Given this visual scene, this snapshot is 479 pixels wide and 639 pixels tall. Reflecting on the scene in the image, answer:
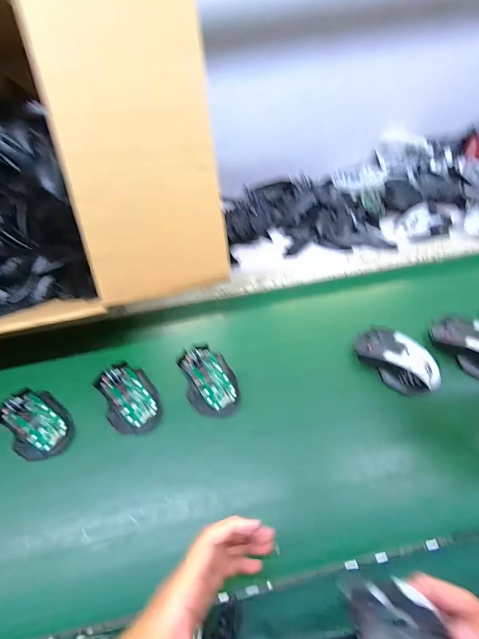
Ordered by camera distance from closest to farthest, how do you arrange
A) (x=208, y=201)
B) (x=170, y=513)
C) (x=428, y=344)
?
1. (x=170, y=513)
2. (x=208, y=201)
3. (x=428, y=344)

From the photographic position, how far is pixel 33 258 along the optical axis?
0.46 meters

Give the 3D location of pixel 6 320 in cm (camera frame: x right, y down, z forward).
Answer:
(-33.3, 0.1, 42.6)

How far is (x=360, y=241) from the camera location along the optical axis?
63.7cm

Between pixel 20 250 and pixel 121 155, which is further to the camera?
pixel 20 250

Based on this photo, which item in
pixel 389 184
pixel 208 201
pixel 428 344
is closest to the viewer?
pixel 208 201

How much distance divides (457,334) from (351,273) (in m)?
0.20

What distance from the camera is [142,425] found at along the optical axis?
0.41 m

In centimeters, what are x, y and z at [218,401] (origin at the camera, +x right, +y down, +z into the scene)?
(-3.1, 11.5, 43.4)

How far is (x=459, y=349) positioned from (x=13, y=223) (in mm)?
683

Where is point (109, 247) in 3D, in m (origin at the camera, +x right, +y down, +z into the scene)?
(-0.165, -0.090, 0.386)

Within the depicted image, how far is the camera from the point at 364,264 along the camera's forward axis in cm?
60.7

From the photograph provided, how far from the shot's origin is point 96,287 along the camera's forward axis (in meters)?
0.39

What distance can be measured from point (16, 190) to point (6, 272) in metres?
0.12

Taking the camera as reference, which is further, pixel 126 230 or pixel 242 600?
pixel 126 230

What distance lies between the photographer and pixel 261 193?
74.4 centimetres

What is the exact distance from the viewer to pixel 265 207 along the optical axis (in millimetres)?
680

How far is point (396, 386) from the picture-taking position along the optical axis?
453mm

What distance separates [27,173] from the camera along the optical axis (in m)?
0.42

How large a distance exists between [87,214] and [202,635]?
1.503 feet

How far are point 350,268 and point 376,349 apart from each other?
0.646ft

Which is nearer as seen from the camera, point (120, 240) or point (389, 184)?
point (120, 240)

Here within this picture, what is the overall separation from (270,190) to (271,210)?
0.09 m
